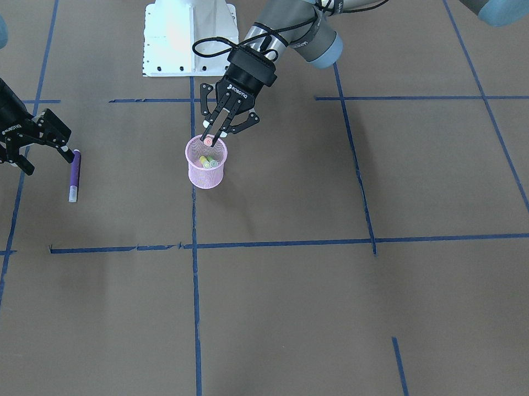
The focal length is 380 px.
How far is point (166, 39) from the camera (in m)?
1.054
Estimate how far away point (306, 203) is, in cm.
88.8
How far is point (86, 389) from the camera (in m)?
0.711
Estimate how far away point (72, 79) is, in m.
1.008
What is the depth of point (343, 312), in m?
0.787
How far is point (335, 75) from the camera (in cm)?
105.9
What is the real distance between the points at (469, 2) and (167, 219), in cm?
78.2
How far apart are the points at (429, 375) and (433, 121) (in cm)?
63.2
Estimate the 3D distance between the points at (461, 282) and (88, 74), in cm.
103.1
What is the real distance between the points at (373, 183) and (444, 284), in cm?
26.7
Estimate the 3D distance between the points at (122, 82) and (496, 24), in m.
0.856
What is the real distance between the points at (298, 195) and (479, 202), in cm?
44.1
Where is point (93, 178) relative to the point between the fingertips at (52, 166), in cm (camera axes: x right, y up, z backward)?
2.0, -1.2, -17.4
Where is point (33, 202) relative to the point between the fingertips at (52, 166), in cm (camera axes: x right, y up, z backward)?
-10.7, -6.8, -14.6
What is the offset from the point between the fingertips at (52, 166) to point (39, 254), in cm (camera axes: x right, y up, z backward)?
-7.2, -17.9, -9.8
